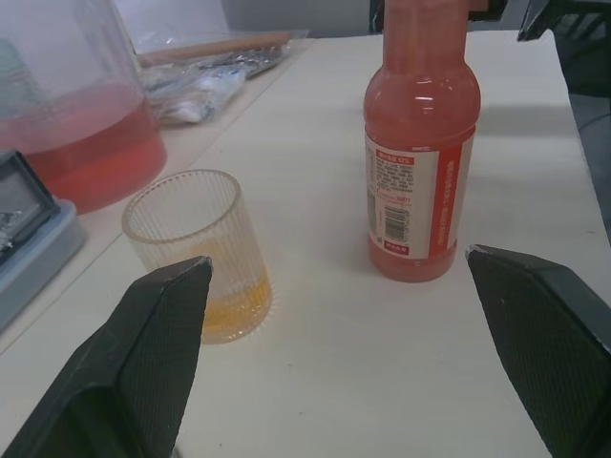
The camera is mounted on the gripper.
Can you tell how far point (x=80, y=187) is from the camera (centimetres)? 36.5
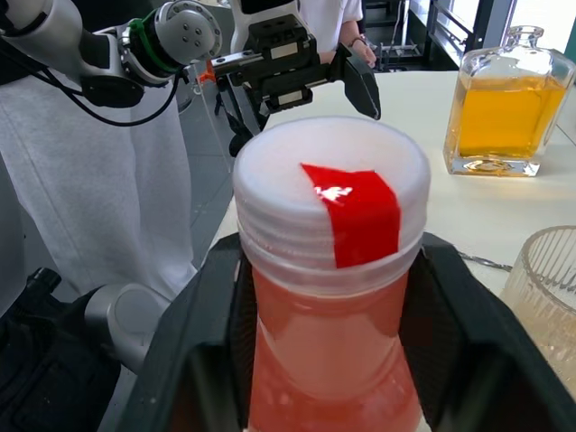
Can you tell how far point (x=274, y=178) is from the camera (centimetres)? 6.0
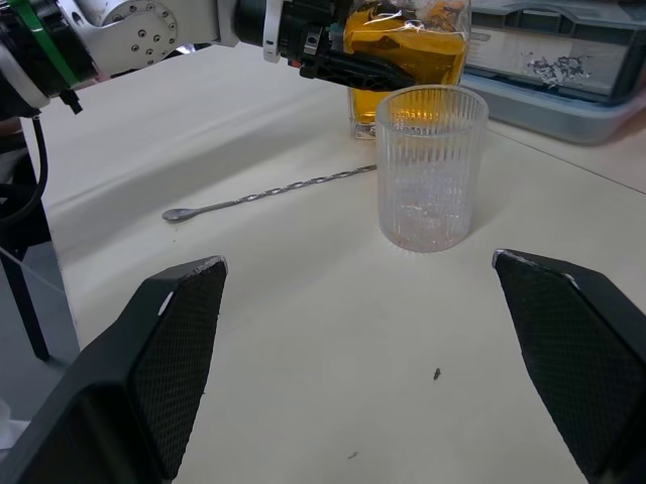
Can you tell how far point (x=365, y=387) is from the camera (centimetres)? 20.7
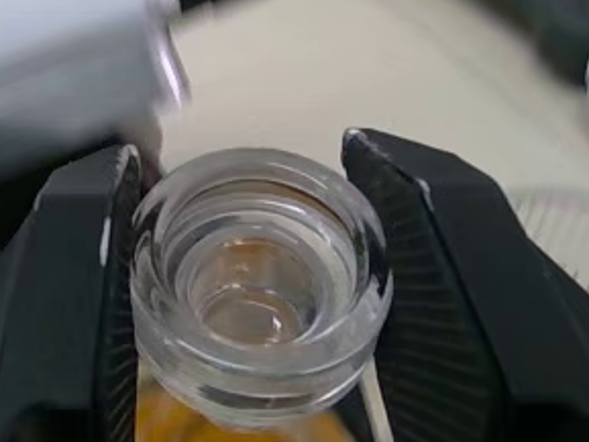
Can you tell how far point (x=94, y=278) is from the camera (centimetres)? 6.7
